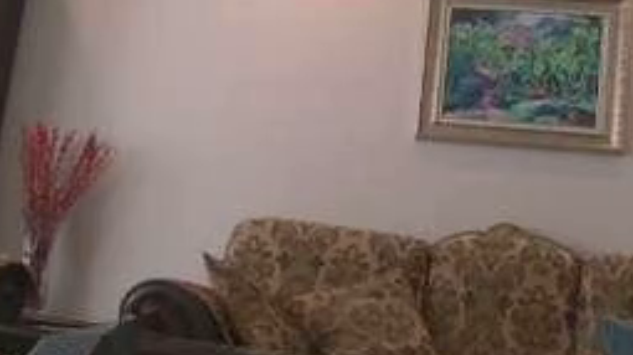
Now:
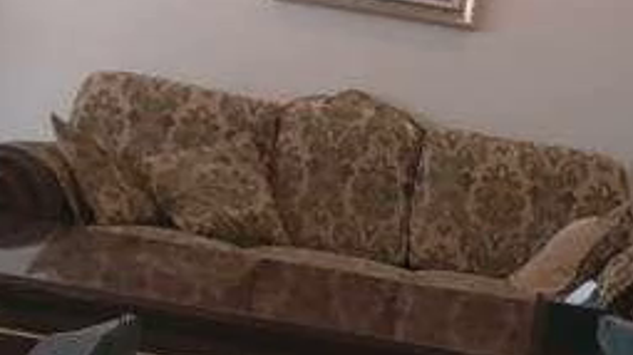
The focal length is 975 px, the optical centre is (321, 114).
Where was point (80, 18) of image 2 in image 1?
[229, 173]
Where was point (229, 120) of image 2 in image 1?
[379, 257]
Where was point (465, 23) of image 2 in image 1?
[612, 148]
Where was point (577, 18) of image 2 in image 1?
out of view
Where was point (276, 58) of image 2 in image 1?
[423, 198]
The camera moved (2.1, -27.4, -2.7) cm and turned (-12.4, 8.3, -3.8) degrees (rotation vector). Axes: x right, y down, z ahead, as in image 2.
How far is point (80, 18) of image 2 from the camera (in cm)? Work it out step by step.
In image 1: (229, 173)
Lens distortion: small
Corrected for the turn = (229, 173) rotated by (12.4, -8.3, 3.8) degrees = (84, -52)
Disparity in y = -52 − 18 = -70 px
Pixels from centre = -52 − 114 = -166 px
Depth = (focal length × move down − pixels from centre × move ahead) / disparity = (975 × (-27.4) − (-166) × (-2.7)) / (-70) = (-26715 − 448.2) / (-70) = -27163.2 / (-70) = 388.0 cm
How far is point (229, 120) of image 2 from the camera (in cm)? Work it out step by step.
In image 1: (379, 257)
Lens distortion: small
Corrected for the turn = (379, 257) rotated by (12.4, -8.3, 3.8) degrees = (235, 44)
Disparity in y = 44 − 120 = -76 px
Pixels from centre = 44 − 114 = -70 px
Depth = (focal length × move down − pixels from centre × move ahead) / disparity = (975 × (-27.4) − (-70) × (-2.7)) / (-76) = (-26715 − 189) / (-76) = -26904 / (-76) = 354.0 cm
